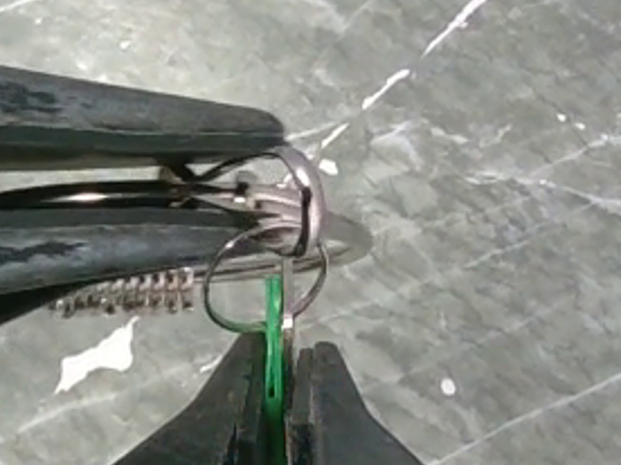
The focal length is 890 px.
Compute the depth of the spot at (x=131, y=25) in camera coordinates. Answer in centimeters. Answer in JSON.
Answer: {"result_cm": 39.8}
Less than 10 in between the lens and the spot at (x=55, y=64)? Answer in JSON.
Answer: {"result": false}
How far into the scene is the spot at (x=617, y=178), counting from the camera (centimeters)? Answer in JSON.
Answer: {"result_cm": 43.1}
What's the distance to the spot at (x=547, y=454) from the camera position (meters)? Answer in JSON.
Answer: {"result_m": 0.394}
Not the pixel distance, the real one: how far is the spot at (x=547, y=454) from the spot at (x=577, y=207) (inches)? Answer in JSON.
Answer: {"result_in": 4.6}
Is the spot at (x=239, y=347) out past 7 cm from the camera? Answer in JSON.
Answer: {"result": true}
